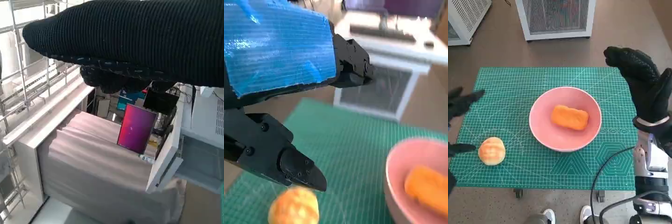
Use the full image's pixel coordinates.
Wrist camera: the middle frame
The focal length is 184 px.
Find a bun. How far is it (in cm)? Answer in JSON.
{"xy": [293, 206], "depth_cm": 26.1}
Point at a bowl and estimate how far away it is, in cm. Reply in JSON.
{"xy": [398, 186], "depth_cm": 32.5}
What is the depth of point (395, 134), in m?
0.49
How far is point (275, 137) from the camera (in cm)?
8.6
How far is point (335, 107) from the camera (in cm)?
56.1
